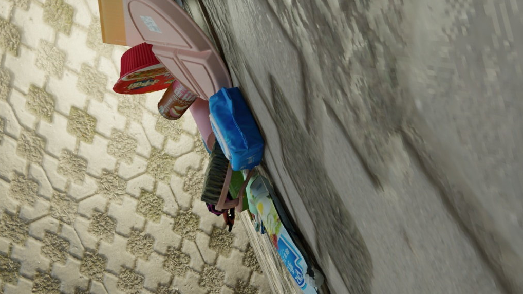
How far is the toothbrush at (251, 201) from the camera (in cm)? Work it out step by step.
Edge pixels: (253, 171), (257, 232)
Physical span across the line of sight: about 11.9 cm
Span in pixels = sqrt((257 - 253)^2 + (232 - 171)^2) = 61 px
Focal length: about 470 px
Distance from the camera = focal length * physical span / span in pixels = 470 * 11.9 / 61 = 91.7 cm
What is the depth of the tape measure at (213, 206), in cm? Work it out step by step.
Edge pixels: (208, 211), (232, 198)
Physical span across the line of sight: about 5.8 cm
Span in pixels = sqrt((232 - 208)^2 + (211 - 198)^2) = 27 px
Distance from the camera = focal length * physical span / span in pixels = 470 * 5.8 / 27 = 101.0 cm
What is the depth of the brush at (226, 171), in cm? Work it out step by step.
Edge pixels: (218, 141), (201, 200)
Physical span across the line of sight: about 9.7 cm
Span in pixels = sqrt((218 - 201)^2 + (200 - 141)^2) = 61 px
Distance from the camera = focal length * physical span / span in pixels = 470 * 9.7 / 61 = 74.7 cm
